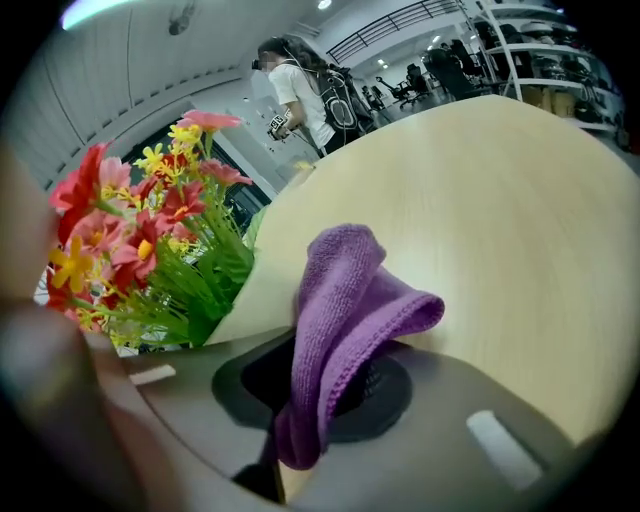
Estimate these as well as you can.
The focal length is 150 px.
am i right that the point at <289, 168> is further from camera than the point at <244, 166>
No

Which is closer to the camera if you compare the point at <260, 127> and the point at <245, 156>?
The point at <260, 127>

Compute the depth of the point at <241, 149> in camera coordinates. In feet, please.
6.0 feet

